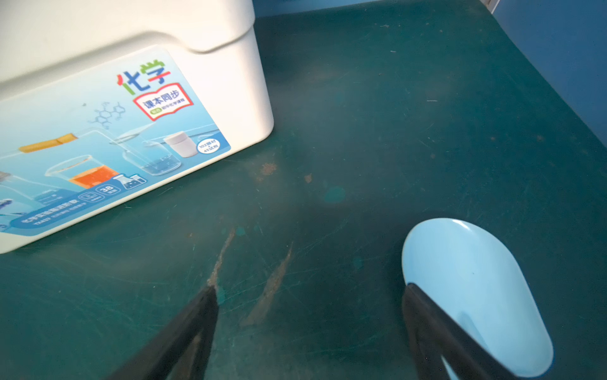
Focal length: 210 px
- Operator question: how far should I jog the arm left/right and up/down to center on the lid at (174,139)? (in inches)
= left by 3.9; up by 1.4
- Distance of the lid at (174,139) from the lens? (in inches) Leave out the unit.
= 6.5
